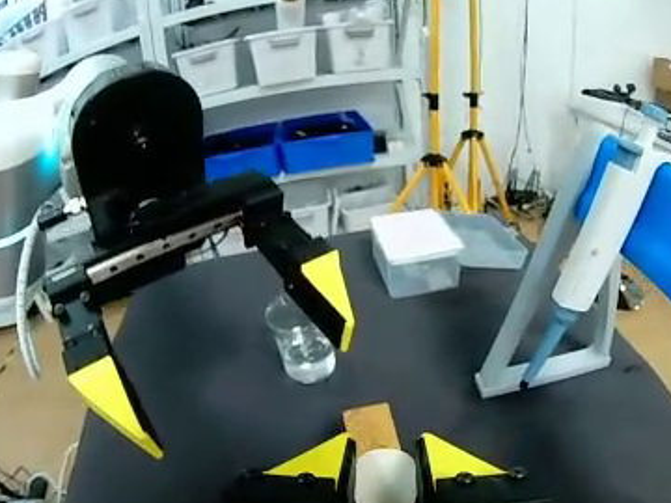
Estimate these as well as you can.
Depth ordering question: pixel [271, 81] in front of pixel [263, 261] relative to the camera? no
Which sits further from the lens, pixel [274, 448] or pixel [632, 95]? pixel [632, 95]
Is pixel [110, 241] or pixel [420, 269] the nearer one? pixel [110, 241]
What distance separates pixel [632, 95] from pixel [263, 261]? approx. 312.6cm
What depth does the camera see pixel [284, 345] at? approx. 39.6cm
